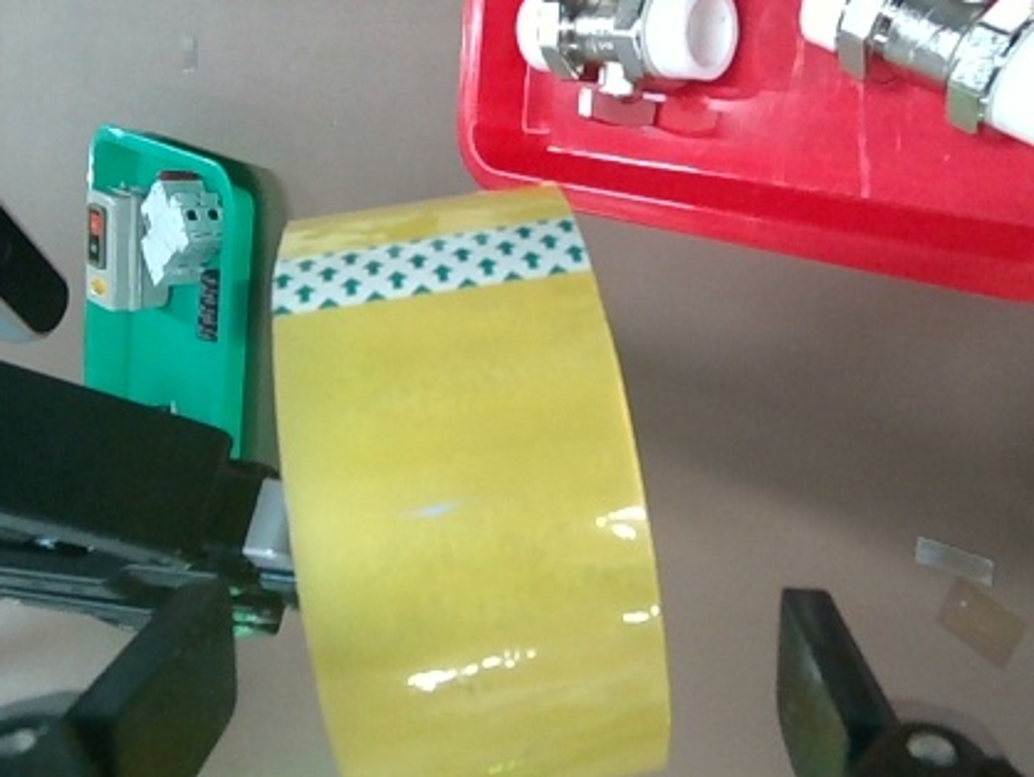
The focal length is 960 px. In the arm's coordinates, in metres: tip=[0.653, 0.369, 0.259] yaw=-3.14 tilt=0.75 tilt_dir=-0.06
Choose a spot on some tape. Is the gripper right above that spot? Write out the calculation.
Tape: at (463, 533)
Spot straight below the gripper: (517, 612)
Error right in the picture ≈ 0.006 m, ignoring height (the point only appears left of the landing spot because of the viewpoint)
Error up in the picture ≈ 0.020 m
Picture right, in the arm's axes = (cos(yaw), sin(yaw)) = (cos(-3.14), sin(-3.14)) = (-1.000, -0.002)
Picture up, in the arm's axes = (-sin(yaw), cos(yaw)) = (0.002, -1.000)
Move = error right × picture right + error up × picture up = 0.006 × (-1.000, -0.002) + 0.020 × (0.002, -1.000) = (-0.006, -0.020) m
Target = tip + move = (0.653, 0.369) + (-0.006, -0.020) = (0.647, 0.349) m
Distance to move = √((-0.006)² + (-0.020)²) = 0.021 m
Lined up (within 0.02 m)? 0.021 ≥ 0.02, so no
